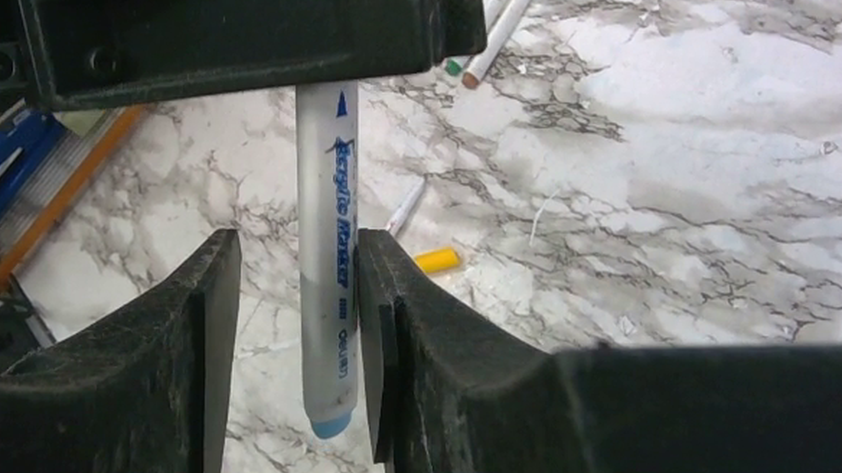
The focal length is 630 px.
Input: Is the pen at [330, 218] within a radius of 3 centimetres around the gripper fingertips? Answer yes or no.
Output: yes
